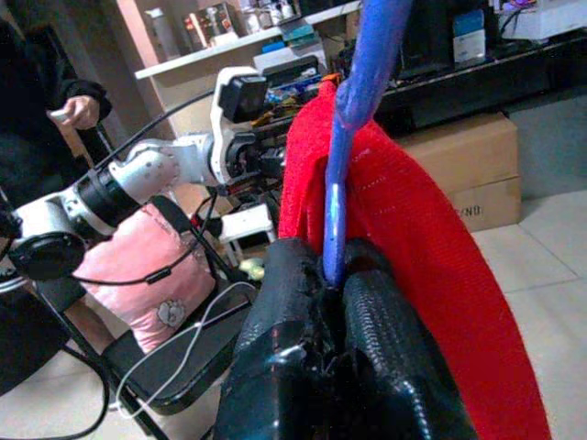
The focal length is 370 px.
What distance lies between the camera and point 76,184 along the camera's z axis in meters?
0.390

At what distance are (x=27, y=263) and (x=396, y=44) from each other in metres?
0.396

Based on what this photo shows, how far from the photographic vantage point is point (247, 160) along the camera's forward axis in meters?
0.360

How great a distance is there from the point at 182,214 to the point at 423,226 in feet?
3.281

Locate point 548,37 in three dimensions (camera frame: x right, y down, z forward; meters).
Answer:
(0.785, -0.551, 1.143)

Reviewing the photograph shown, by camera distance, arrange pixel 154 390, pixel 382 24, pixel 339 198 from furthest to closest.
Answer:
pixel 154 390, pixel 339 198, pixel 382 24

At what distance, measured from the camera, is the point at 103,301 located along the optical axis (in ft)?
2.938

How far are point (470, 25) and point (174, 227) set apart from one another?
1174 millimetres

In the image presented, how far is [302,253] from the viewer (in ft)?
0.261

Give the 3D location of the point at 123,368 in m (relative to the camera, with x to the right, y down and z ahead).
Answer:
(-0.425, 0.378, 0.903)

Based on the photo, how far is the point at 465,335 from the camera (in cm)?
10.7

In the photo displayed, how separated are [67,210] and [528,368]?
0.410 m

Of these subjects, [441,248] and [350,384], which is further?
[441,248]

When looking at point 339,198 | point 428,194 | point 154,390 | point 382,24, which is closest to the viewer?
point 382,24

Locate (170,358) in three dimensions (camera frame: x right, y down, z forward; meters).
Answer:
(-0.304, 0.349, 0.888)

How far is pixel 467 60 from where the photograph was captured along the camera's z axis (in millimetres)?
1278

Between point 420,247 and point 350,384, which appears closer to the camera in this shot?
point 350,384

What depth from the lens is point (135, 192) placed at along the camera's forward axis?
0.385 meters

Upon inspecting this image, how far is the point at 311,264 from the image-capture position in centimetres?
7.6

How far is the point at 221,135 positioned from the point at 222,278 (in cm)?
78.9

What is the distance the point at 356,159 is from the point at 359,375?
0.060 meters

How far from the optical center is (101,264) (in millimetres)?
889

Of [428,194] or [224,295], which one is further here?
[224,295]
